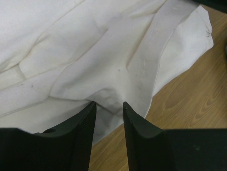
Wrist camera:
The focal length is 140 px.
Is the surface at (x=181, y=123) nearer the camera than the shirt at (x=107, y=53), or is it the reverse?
That would be the shirt at (x=107, y=53).
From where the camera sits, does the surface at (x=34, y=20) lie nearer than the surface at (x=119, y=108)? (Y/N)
Y.
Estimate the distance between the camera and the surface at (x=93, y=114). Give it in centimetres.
Maybe 13 cm.
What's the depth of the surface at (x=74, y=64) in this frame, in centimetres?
Looks like 12 cm.
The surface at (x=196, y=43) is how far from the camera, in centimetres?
About 21 cm from the camera.
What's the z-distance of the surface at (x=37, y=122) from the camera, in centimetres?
The depth is 12 cm.
